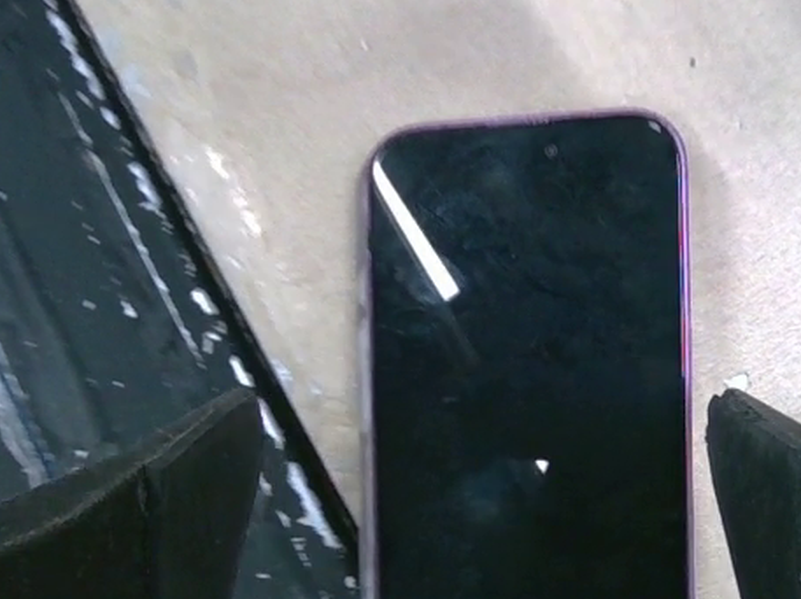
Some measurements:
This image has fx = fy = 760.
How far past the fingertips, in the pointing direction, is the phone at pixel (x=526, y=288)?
1.1in.
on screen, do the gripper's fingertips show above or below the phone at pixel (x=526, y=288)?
Below.
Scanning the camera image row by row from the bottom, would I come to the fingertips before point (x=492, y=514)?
No.
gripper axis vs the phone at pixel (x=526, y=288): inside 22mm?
yes
